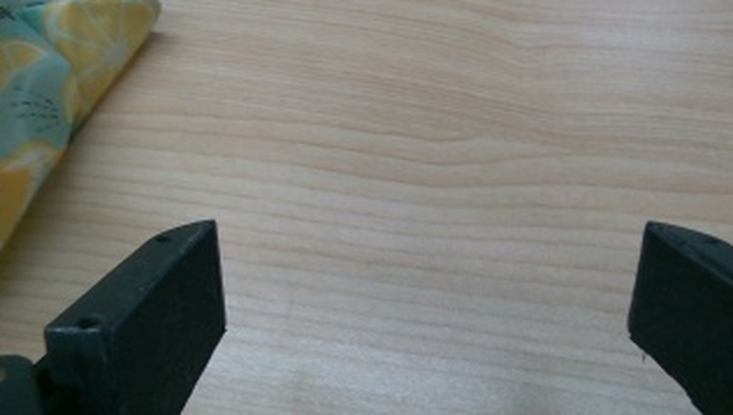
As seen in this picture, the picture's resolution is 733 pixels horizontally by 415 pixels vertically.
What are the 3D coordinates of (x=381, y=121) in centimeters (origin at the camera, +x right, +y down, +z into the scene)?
(0.5, -3.0, 17.5)

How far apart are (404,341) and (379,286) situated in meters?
0.02

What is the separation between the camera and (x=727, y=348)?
0.07 m

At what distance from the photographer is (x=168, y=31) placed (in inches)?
8.11

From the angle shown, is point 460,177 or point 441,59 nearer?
point 460,177

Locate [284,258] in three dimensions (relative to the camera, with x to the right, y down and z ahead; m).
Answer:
(-0.024, 0.015, 0.150)

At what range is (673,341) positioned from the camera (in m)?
0.08

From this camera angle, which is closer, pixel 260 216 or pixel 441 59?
pixel 260 216

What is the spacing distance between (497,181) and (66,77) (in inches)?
5.76

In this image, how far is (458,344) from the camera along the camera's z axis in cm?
13.4

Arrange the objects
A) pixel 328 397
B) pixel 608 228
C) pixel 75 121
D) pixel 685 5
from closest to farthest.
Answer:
pixel 328 397
pixel 608 228
pixel 75 121
pixel 685 5

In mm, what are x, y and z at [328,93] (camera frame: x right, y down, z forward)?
(-14, -41, 184)

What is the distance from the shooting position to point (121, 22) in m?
0.18

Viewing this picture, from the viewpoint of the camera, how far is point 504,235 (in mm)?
150

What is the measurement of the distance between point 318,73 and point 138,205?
7.9cm

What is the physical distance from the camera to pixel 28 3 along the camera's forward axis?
172mm

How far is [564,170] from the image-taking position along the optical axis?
161 millimetres

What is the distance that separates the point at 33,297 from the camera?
5.83 inches

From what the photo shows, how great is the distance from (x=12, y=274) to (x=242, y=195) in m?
0.07

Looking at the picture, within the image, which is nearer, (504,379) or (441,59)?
(504,379)

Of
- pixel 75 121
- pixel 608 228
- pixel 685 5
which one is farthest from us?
pixel 685 5

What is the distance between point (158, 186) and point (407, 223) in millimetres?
82
